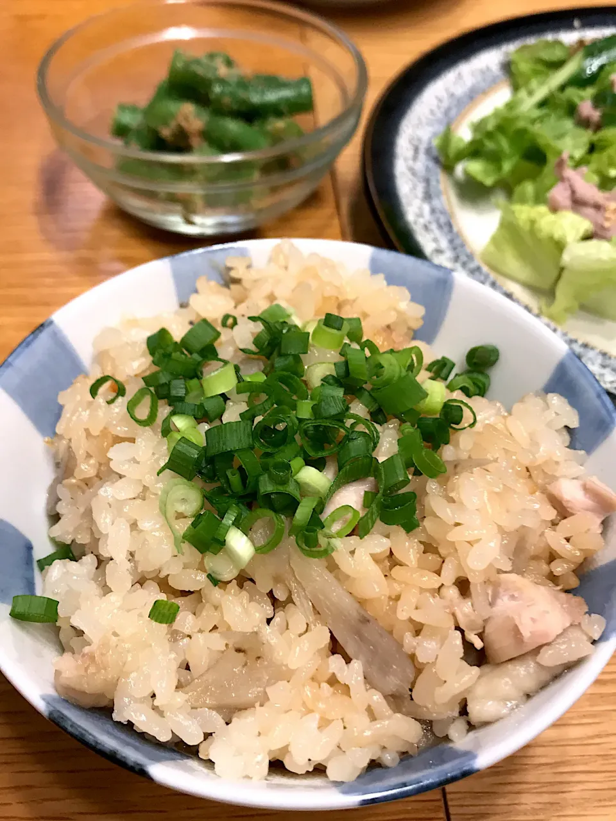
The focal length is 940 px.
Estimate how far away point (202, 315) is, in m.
0.21
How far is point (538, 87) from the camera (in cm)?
31.3
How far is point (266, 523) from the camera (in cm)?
18.1
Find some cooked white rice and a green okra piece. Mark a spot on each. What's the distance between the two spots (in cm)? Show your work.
Cooked white rice: at (261, 600), depth ≈ 17.8 cm
Green okra piece: at (261, 96), depth ≈ 28.3 cm
Difference in the image plane ≈ 13.1 cm
Depth difference = 28.3 - 17.8 = 10.5 cm
Distance = √(difference in the image plane² + depth difference²) = √(13.1² + 10.5²) = 16.8 cm
